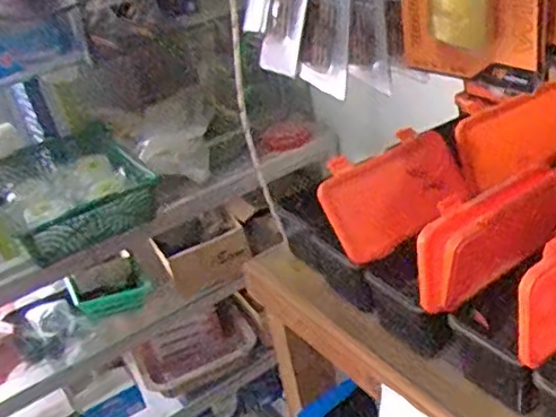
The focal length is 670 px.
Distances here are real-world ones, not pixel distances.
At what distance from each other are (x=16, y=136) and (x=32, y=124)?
0.232 ft

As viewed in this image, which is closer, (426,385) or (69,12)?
(426,385)

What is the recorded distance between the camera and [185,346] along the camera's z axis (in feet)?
4.394

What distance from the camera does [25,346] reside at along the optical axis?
1.207 m

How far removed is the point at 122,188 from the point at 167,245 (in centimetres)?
18.7

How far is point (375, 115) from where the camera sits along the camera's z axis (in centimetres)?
118.7

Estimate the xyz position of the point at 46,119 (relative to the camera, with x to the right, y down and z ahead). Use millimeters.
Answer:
(-424, -167, 1291)

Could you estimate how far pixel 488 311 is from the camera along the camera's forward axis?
52.1cm

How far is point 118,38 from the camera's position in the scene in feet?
3.400

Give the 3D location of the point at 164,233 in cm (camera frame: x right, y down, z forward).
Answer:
(-19.5, 4.3, 120.1)

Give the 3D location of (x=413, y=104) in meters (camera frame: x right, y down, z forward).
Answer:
(0.244, -0.188, 1.178)

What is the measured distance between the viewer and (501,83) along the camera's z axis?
292 mm

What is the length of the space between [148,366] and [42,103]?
0.526m

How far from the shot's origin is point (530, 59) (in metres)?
0.268

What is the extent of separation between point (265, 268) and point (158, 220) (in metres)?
0.467

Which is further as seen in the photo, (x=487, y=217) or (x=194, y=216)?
(x=194, y=216)

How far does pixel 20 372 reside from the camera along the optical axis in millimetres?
1202

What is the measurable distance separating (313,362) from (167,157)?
481 millimetres

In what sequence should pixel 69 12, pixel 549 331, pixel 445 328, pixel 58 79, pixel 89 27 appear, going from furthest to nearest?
pixel 58 79 → pixel 89 27 → pixel 69 12 → pixel 445 328 → pixel 549 331

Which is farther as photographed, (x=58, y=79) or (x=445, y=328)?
(x=58, y=79)

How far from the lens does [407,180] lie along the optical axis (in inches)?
23.63

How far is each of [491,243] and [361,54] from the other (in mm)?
219

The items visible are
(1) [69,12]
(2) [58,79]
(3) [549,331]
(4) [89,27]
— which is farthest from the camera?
(2) [58,79]
